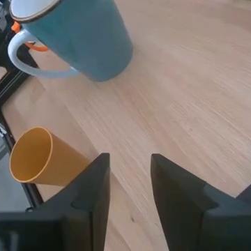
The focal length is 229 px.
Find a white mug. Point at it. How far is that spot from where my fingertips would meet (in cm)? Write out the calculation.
Where the fingertips would meet: at (137, 163), depth: about 10.9 cm
White mug: at (76, 35), depth: about 22.0 cm
Forward = object depth - fingertip depth = 22.0 - 10.9 = 11.1 cm
Right of the fingertips: about -4.7 cm
Down from the fingertips: about -10.5 cm
Total distance = sqrt(forward^2 + right^2 + down^2) = sqrt(11.1^2 + (-4.7)^2 + (-10.5)^2) = 16.0 cm
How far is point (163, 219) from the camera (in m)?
0.092
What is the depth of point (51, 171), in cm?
32.4
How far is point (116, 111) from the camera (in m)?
0.265
